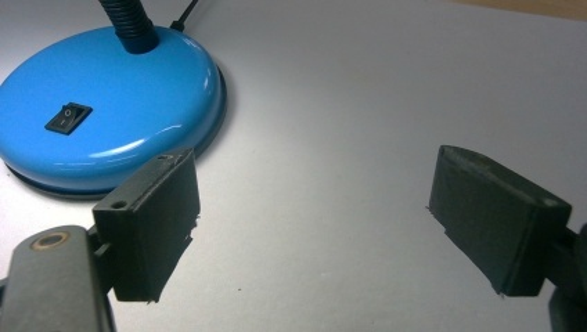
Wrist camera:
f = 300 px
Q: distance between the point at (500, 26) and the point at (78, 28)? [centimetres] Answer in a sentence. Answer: The distance from the point at (500, 26) to the point at (78, 28) is 38.0 centimetres.
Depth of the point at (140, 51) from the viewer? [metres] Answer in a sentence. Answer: The point at (140, 51) has a depth from the camera of 0.203 metres.
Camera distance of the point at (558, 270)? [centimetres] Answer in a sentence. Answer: The point at (558, 270) sits 6.3 centimetres from the camera.
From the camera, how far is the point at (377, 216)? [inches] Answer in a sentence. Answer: Seen from the camera, the point at (377, 216) lies at a depth of 6.6 inches.
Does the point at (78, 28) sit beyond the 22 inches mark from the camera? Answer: no
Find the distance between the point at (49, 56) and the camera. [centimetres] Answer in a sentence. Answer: The camera sees the point at (49, 56) at a depth of 20.2 centimetres.
